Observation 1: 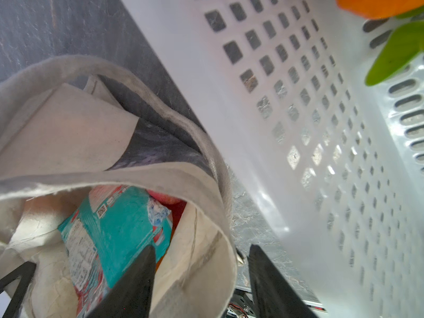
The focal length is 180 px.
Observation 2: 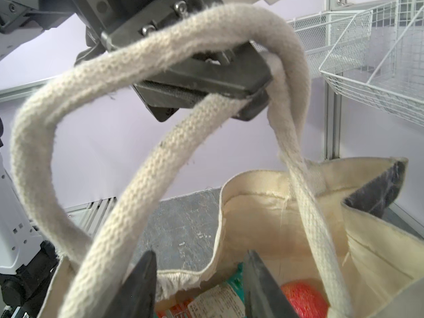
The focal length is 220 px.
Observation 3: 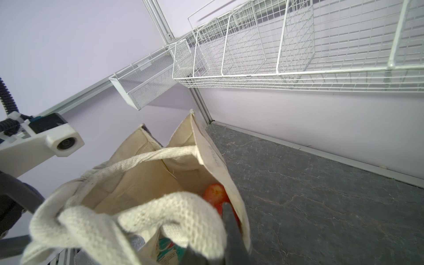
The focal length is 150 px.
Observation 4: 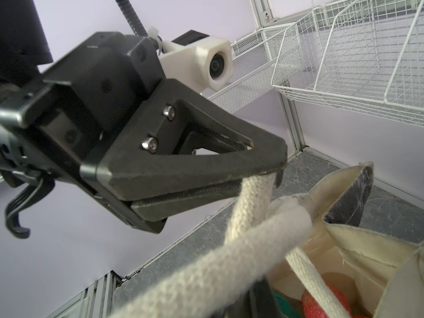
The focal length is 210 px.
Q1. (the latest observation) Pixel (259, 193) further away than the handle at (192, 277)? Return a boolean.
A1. True

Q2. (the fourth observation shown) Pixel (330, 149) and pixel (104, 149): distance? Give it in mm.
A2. Estimated: 662 millimetres.

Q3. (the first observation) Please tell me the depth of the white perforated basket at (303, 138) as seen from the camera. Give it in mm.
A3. Approximately 78 millimetres.

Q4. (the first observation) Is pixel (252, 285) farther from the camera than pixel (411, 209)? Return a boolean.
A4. False

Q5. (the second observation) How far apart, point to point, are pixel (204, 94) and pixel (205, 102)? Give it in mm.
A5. ~13 millimetres

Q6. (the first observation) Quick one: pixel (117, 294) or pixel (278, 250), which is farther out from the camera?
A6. Pixel (278, 250) is further away.

